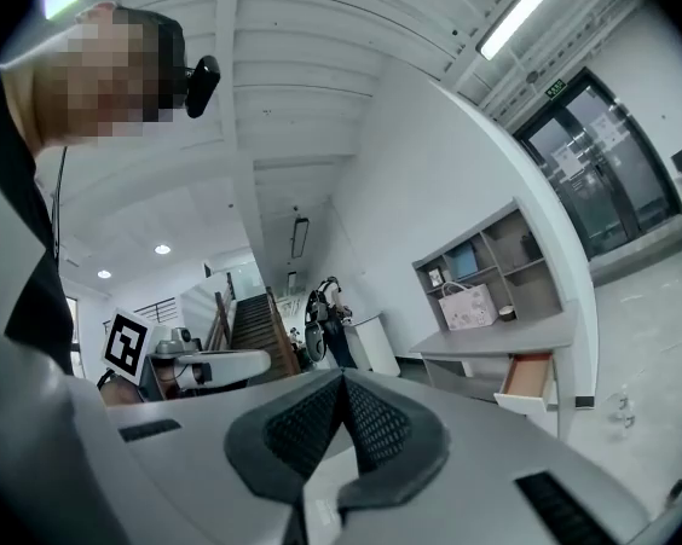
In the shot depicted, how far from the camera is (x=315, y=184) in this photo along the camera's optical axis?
2.336 metres

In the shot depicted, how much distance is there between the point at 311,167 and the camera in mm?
2039

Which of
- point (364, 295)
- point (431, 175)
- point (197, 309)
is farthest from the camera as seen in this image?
point (197, 309)

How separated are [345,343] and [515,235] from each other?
193.6cm

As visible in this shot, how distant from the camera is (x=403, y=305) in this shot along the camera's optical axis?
1.818 meters

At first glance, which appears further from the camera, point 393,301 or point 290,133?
point 393,301

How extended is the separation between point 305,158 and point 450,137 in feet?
5.033

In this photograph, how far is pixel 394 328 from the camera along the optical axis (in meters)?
2.047

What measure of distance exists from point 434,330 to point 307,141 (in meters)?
2.144

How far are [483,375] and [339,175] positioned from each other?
268.2 centimetres

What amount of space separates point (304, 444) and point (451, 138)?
146.0 cm

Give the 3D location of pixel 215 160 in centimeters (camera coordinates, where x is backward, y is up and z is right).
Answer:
(-125.8, 96.8, -107.3)

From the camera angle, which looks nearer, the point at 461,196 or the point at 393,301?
the point at 461,196

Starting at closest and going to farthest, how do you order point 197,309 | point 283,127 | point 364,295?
1. point 283,127
2. point 364,295
3. point 197,309

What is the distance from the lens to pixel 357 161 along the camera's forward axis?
187.2 cm

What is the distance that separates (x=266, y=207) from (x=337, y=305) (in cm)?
166.7

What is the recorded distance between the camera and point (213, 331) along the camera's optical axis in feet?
10.632

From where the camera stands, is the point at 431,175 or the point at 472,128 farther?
the point at 431,175

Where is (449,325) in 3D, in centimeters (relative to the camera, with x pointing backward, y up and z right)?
(-119.2, -39.2, 80.3)

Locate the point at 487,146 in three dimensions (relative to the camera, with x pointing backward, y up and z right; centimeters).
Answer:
(-73.5, 72.4, 81.7)

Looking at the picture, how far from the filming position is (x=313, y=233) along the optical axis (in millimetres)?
3441

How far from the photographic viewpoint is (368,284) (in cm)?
235.8

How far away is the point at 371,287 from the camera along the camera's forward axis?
228.7cm
